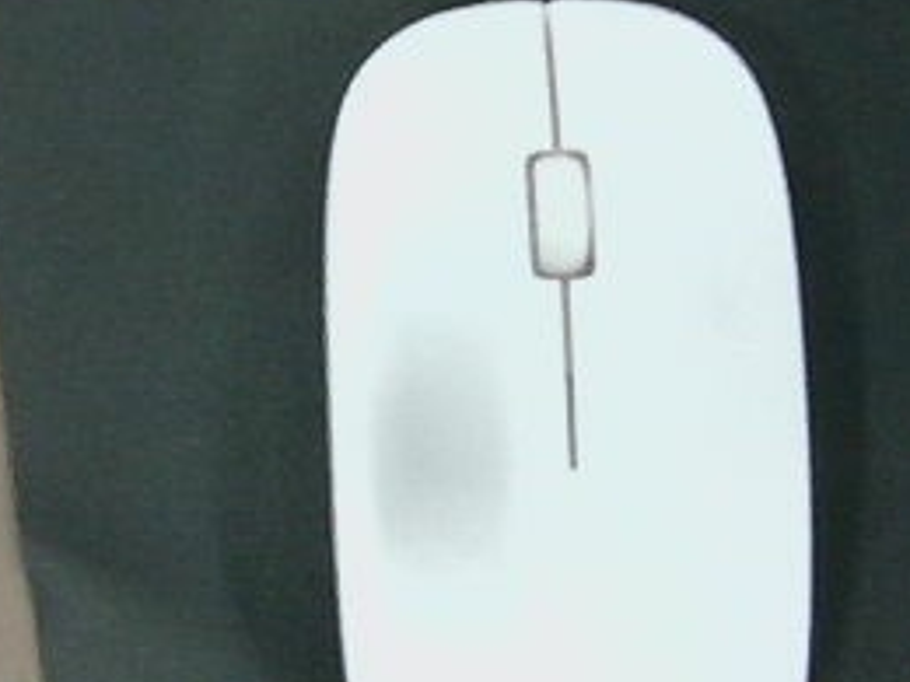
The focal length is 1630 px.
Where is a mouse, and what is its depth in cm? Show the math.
Position in the image: (561, 264)
Endpoints: (331, 445), (807, 426)
Size in pixels = sqrt((807 - 331)^2 + (445 - 426)^2) = 476 px
Actual size ≈ 5.8 cm
Distance from the camera = focal length * actual size / size in pixels = 1630 * 5.8 / 476 = 19.9 cm
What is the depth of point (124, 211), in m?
0.22
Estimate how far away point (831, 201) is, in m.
0.22
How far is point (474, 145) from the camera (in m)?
0.20
